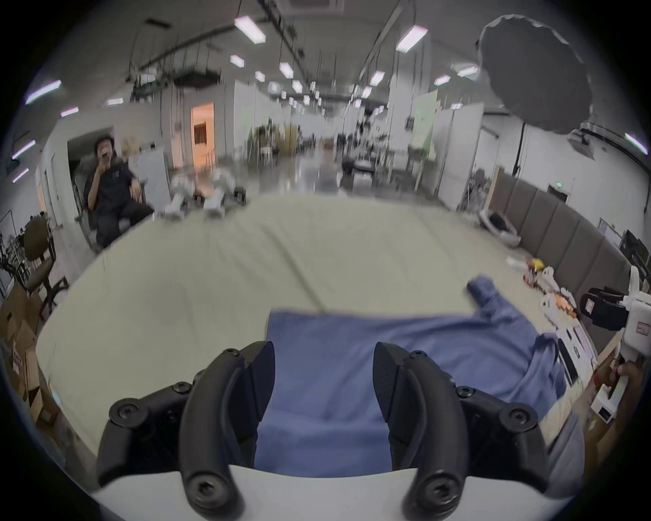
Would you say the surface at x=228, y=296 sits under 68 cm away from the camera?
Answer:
yes
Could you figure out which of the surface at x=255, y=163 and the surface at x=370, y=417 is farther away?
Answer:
surface at x=255, y=163
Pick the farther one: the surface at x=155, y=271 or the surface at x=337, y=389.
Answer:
surface at x=155, y=271
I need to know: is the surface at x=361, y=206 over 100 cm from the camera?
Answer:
no
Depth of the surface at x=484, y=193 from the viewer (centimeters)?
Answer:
265.3
